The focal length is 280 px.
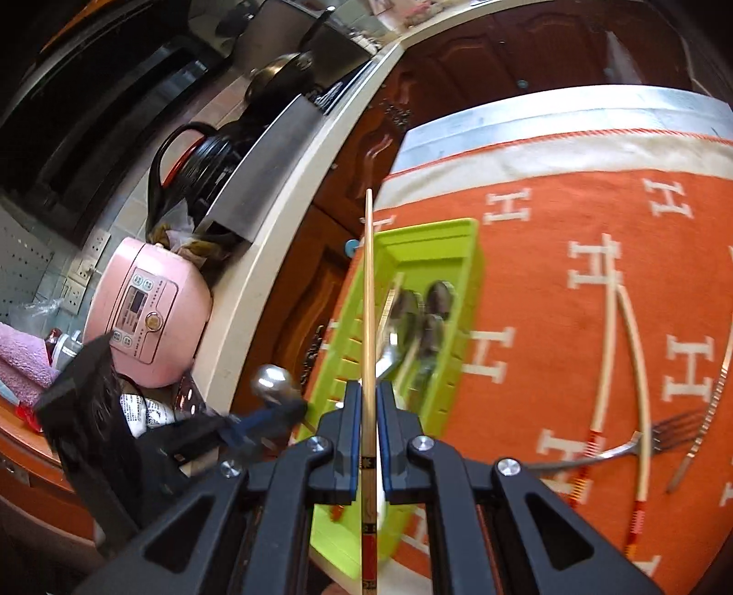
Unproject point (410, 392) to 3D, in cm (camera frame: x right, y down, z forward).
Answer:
(3.7, 6.6, 23.3)

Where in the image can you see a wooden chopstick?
(368, 293)

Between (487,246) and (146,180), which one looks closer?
(487,246)

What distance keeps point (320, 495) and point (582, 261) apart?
23.0 cm

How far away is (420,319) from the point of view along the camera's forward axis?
228mm

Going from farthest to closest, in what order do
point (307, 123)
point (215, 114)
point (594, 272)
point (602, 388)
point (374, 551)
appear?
point (215, 114) → point (307, 123) → point (594, 272) → point (602, 388) → point (374, 551)

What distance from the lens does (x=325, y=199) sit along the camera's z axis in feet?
1.50

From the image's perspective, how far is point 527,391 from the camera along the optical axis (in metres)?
0.17

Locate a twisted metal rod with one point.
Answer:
(707, 421)

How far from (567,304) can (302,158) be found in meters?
0.48

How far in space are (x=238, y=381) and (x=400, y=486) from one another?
34.0cm

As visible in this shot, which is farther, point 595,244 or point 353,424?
point 595,244

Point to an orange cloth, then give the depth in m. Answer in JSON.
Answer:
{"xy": [573, 220], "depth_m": 0.185}

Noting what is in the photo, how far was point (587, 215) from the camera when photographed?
176 mm

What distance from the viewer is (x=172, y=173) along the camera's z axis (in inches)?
16.53

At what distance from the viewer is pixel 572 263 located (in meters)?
0.18

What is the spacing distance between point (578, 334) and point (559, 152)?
20.5cm

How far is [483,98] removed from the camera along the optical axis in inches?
29.39

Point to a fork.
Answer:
(660, 435)

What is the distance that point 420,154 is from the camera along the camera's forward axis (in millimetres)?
378

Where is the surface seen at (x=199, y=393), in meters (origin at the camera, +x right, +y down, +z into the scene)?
(-0.225, 0.104, 0.318)

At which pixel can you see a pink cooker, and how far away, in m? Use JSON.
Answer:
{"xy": [147, 311], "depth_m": 0.311}
